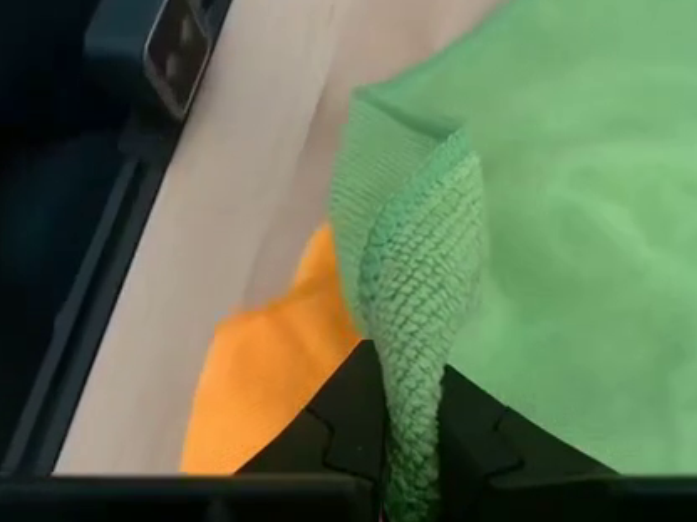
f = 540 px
Query: What's the distance from my viewpoint to the spot at pixel column 255, row 375 (centimetres)? Answer in a sentence.
Result: The camera sees the spot at pixel column 255, row 375 at a depth of 19.4 cm.
Query: What's the distance from my viewpoint to the spot at pixel column 129, row 337 (centimetres)? Answer in a sentence.
Result: The camera sees the spot at pixel column 129, row 337 at a depth of 22.3 cm.
Query: What's the distance from my viewpoint to the spot at pixel column 84, row 301 (centimetres)? Answer in a sentence.
Result: The camera sees the spot at pixel column 84, row 301 at a depth of 22.9 cm.
Query: What's the distance from my viewpoint to the spot at pixel column 486, row 397 (centimetres)? Answer in a sentence.
Result: The camera sees the spot at pixel column 486, row 397 at a depth of 7.9 cm.
